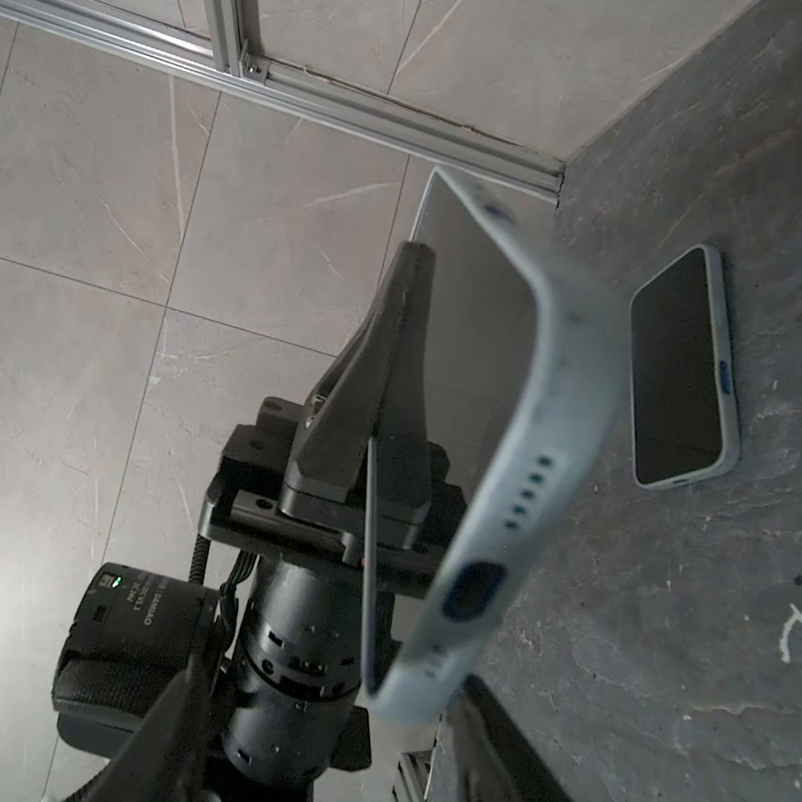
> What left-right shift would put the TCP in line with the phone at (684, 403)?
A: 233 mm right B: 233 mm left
A
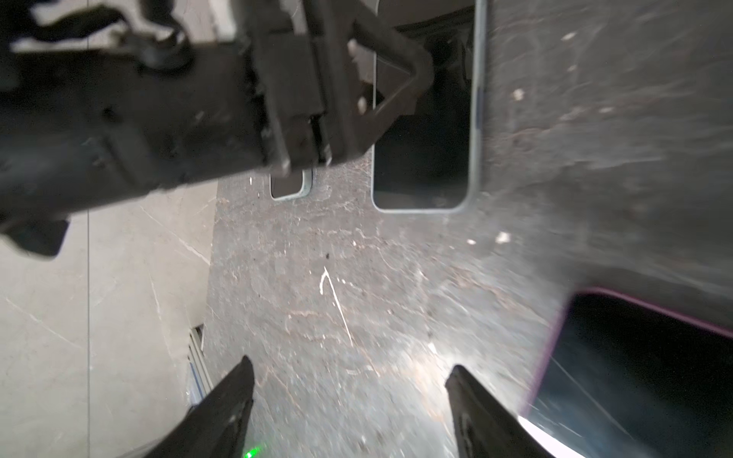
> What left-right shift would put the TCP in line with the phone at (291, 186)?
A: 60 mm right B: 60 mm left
B
